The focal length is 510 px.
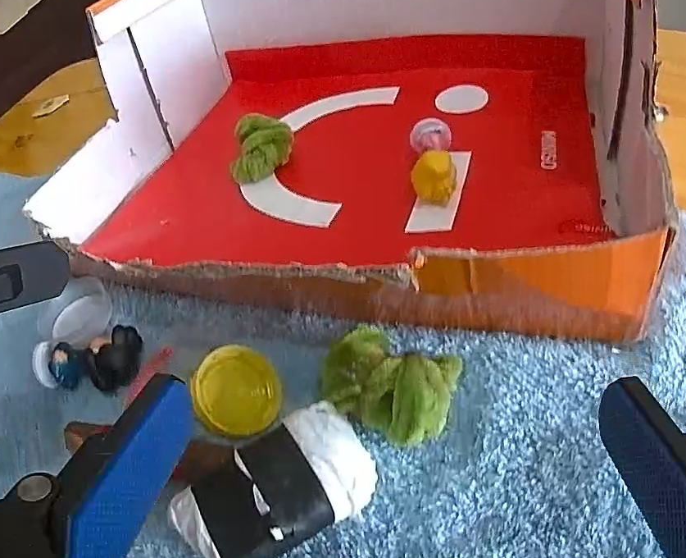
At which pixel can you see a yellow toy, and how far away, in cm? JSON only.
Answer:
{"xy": [432, 176], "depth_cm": 21.4}

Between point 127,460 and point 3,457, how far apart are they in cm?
15.9

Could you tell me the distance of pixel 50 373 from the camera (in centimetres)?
19.6

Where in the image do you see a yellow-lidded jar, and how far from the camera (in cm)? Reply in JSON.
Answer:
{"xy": [235, 391], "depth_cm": 16.9}

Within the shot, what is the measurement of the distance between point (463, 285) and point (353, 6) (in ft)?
0.79

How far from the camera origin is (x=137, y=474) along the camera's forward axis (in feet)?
0.28

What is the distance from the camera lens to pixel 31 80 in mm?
1205

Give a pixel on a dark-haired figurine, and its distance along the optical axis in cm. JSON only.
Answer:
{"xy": [98, 359], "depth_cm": 18.7}

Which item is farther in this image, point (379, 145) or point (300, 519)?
point (379, 145)

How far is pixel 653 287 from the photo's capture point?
5.32 inches

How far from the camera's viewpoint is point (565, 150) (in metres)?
0.23

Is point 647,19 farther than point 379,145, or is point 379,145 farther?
point 379,145

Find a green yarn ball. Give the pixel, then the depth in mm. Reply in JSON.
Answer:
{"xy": [260, 147], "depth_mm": 258}

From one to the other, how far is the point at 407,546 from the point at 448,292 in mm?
78

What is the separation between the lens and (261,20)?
12.74 inches

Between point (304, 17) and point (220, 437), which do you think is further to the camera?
point (304, 17)

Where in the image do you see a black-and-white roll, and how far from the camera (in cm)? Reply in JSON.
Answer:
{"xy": [279, 490], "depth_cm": 13.5}

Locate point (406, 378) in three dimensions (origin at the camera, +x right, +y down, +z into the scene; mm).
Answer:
(18, 28, 142)

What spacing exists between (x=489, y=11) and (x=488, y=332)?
0.21 metres

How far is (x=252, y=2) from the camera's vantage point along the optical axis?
316 millimetres

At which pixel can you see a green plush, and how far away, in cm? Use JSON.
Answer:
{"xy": [393, 383], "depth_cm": 14.3}

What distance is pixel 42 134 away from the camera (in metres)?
0.44

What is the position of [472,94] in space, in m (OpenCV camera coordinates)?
(0.078, -0.112, 0.288)
